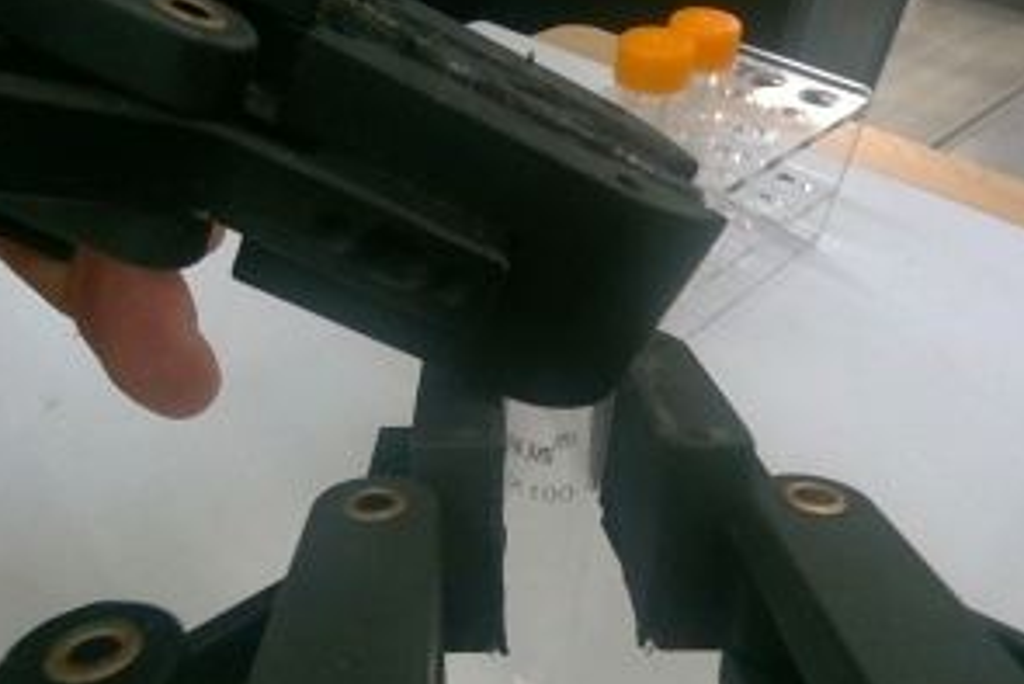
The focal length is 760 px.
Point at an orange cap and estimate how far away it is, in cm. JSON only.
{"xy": [657, 50], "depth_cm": 20.1}
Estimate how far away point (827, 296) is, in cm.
32.5
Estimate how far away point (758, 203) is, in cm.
31.8
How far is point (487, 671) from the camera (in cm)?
20.3
